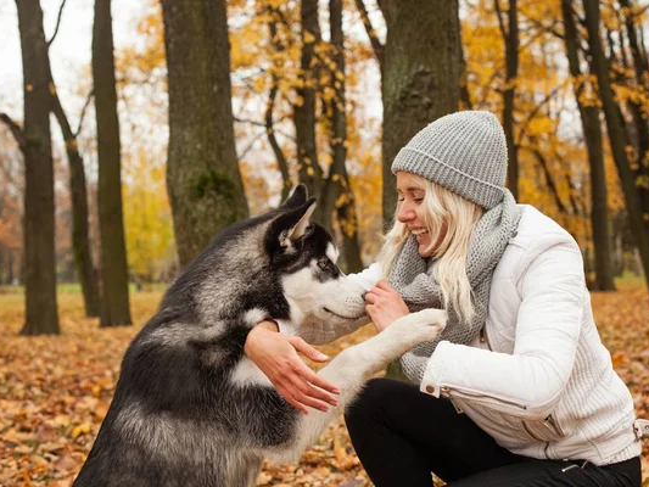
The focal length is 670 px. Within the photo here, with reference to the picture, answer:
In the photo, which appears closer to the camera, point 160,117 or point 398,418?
point 398,418

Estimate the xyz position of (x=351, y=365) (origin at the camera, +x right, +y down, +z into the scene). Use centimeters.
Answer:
(12, 55, 304)

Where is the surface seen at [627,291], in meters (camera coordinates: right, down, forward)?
(10.34, 1.64, 22.96)

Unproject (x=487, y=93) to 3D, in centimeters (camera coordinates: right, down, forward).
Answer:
(465, -429, 1916)

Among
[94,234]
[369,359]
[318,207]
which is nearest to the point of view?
[369,359]

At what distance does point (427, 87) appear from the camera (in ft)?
18.0

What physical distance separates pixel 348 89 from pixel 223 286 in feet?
60.7

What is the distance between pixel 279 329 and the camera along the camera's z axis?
3340 millimetres

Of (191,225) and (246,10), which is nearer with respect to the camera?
(191,225)

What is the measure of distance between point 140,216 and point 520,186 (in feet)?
117

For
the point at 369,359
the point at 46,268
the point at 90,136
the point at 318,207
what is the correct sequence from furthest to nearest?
1. the point at 90,136
2. the point at 318,207
3. the point at 46,268
4. the point at 369,359

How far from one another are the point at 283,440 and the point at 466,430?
0.90 meters

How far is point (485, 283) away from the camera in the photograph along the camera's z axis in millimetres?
2971

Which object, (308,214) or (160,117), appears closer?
(308,214)

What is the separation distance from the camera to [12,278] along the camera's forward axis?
238 ft

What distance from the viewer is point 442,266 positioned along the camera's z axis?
305cm

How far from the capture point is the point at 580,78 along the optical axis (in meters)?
16.8

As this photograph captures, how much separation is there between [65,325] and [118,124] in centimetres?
573

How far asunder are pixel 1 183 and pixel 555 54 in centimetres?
4829

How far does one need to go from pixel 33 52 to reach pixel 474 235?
15.0 m

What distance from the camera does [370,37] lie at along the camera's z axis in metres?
13.6

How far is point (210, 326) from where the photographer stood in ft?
10.2

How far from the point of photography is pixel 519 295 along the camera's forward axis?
9.47 feet
